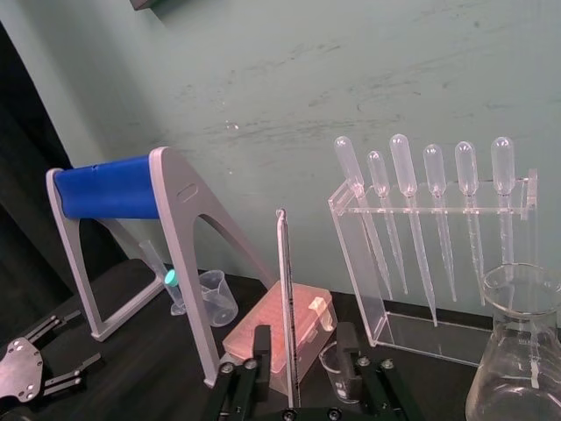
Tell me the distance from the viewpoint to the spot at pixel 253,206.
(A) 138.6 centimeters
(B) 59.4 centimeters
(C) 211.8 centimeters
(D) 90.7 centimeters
(D) 90.7 centimeters
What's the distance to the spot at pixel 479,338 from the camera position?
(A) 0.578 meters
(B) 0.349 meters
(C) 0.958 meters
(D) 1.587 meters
(B) 0.349 meters
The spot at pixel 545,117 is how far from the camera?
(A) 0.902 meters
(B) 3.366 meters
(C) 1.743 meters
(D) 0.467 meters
(D) 0.467 meters
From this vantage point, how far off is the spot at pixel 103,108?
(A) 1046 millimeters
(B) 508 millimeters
(A) 1046 millimeters
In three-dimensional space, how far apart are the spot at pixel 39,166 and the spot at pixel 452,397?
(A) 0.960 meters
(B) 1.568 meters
(A) 0.960 meters
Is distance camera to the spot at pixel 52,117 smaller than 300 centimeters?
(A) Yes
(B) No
(A) Yes
